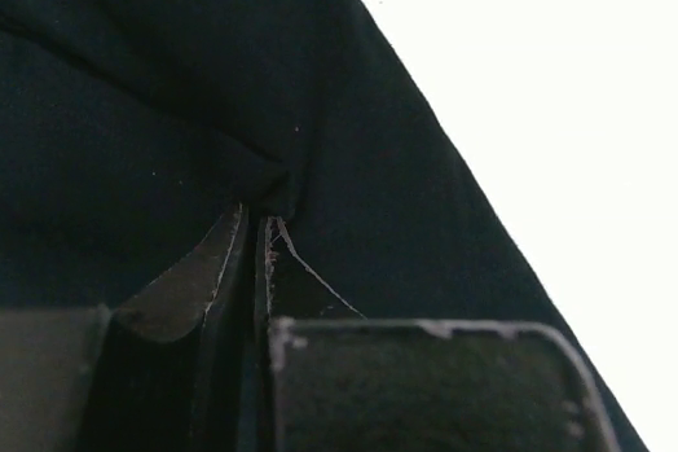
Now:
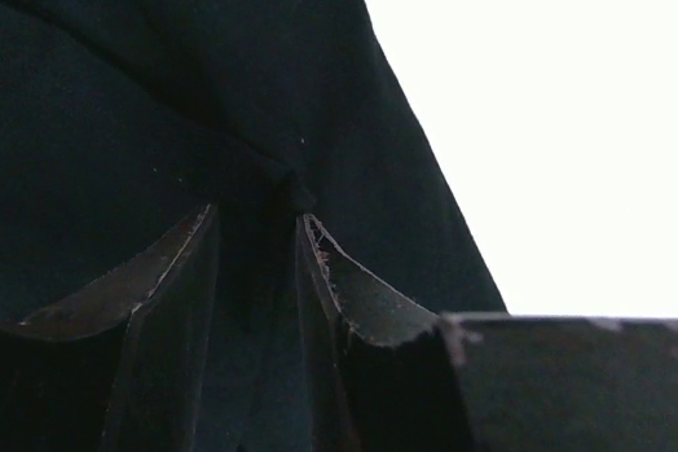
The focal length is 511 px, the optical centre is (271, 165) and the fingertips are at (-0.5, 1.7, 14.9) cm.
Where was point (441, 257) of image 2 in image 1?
[459, 239]
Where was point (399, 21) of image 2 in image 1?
out of view
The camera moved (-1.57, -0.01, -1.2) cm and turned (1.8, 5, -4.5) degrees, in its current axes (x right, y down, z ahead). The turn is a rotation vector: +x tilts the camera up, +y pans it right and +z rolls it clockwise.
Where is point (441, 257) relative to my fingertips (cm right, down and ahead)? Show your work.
In image 1: (459, 239)
Lens distortion: small
Corrected for the turn = (459, 239) rotated by (-1.8, -5, 4.5) degrees = (404, 266)
Disparity in x = 404 − 441 = -37 px
Pixels from centre = 404 − 271 = 133 px
Depth = (focal length × move right − pixels from centre × move ahead) ÷ disparity = (511 × (-1.57) − 133 × (-1.2)) ÷ (-37) = (-802.27 − (-159.6)) ÷ (-37) = -642.67 ÷ (-37) = 17.4 cm
Right of the camera = (x − centre x) × depth ÷ focal length = (441 − 271) × 17.4 ÷ 511 = 5.8 cm
Down from the camera = (y − centre y) × depth ÷ focal length = (257 − 165) × 17.4 ÷ 511 = 3.1 cm
From the fingertips = (right, down, depth) − fingertips = (5.8, 3.1, 17.4) − (-0.5, 1.7, 14.9) = (6.3, 1.4, 2.5) cm
Would the fingertips close on that exact spot? no
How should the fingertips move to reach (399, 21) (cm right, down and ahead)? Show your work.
In image 1: out of view, so can't triangulate
Depth by eye ≈ 15.8 cm
Right of the camera = (x − centre x) × depth ÷ focal length = (399 − 271) × 15.8 ÷ 511 = 4.0 cm
Down from the camera = (y − centre y) × depth ÷ focal length = (21 − 165) × 15.8 ÷ 511 = -4.5 cm
From the fingertips = (right, down, depth) − fingertips = (4.0, -4.5, 15.8) − (-0.5, 1.7, 14.9) = (4.5, -6.2, 0.9) cm
Would the fingertips close on that exact spot? no
